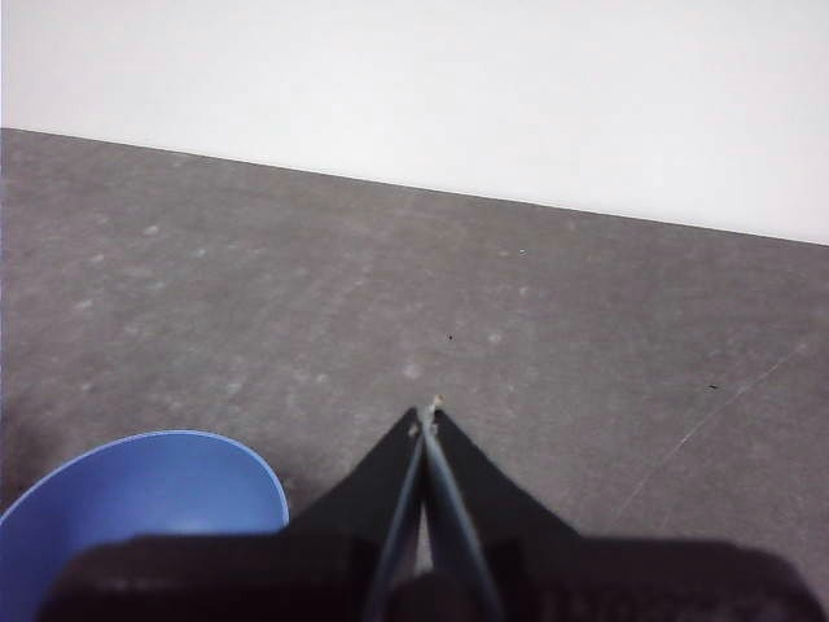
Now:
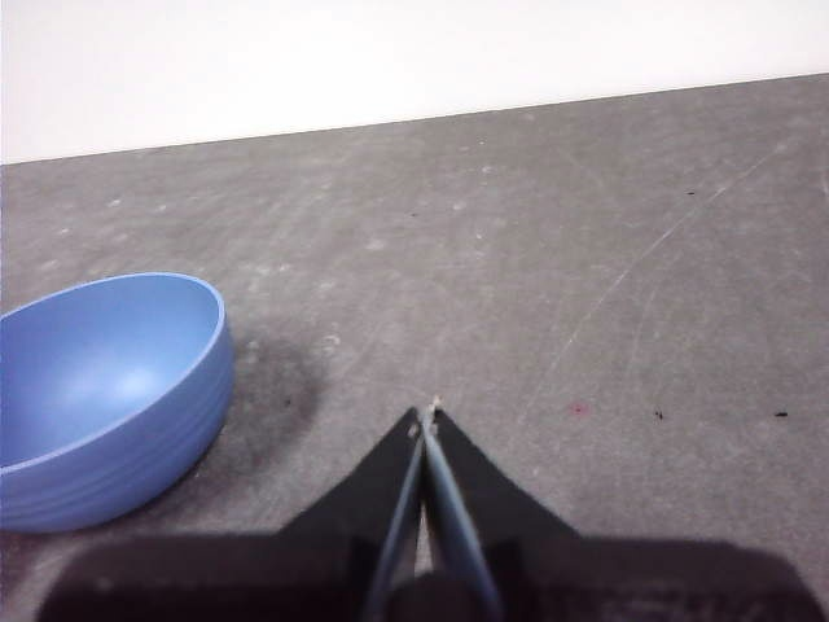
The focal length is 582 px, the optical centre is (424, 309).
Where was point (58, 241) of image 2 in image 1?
[93, 273]
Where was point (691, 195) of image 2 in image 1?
[712, 389]
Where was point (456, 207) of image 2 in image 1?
[492, 339]
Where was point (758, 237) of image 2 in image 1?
[767, 468]
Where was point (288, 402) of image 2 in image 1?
hidden
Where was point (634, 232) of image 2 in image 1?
[656, 427]
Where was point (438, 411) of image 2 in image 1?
on the gripper
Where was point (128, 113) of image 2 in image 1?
[172, 116]
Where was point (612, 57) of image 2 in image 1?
[660, 185]
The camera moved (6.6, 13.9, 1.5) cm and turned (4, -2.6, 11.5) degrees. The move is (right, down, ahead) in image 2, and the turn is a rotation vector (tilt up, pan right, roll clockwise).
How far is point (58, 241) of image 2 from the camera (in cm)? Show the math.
Same point in image 1: (93, 273)
Lens distortion: small
With the camera's turn undone = (93, 273) rotated by (-4, 2.6, -11.5) degrees = (130, 376)
Shift in y = 376 - 241 = 135 px
Pixels from centre = 376 - 309 = 67 px
Depth = (focal length * move down - pixels from centre * move ahead) / shift = (582 * 13.9 - 67 * 1.5) / 135 = (8089.8 - 100.5) / 135 = 7989.3 / 135 = 59.2 cm
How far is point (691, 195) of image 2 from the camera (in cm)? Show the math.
Same point in image 1: (712, 389)
Lens distortion: small
With the camera's turn undone = (712, 389) rotated by (-4, 2.6, -11.5) degrees = (763, 369)
Shift in y = 369 - 195 = 174 px
Pixels from centre = 369 - 309 = 60 px
Depth = (focal length * move down - pixels from centre * move ahead) / shift = (582 * 13.9 - 60 * 1.5) / 174 = (8089.8 - 90) / 174 = 7999.8 / 174 = 46.0 cm
